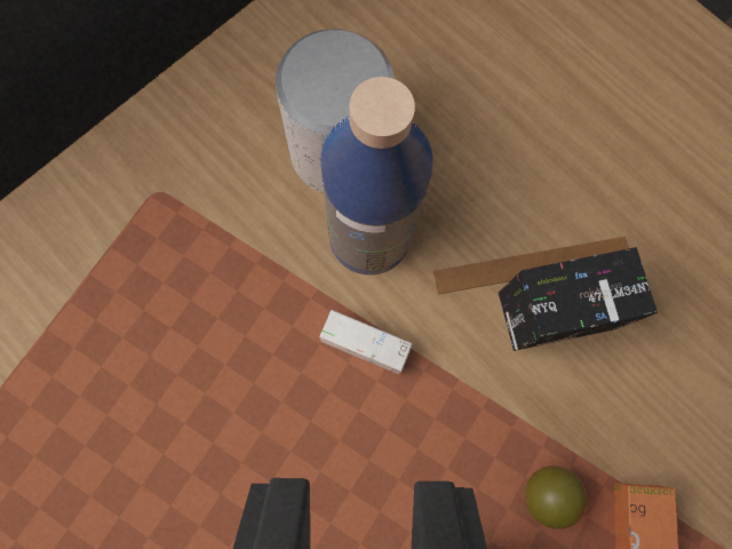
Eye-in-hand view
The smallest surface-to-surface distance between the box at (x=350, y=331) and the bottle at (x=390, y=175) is 37mm.
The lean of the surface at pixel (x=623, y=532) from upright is 0 degrees.
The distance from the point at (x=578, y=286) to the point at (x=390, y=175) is 160mm.
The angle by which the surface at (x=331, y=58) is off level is 0 degrees.
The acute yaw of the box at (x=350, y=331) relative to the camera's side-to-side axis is 23 degrees.
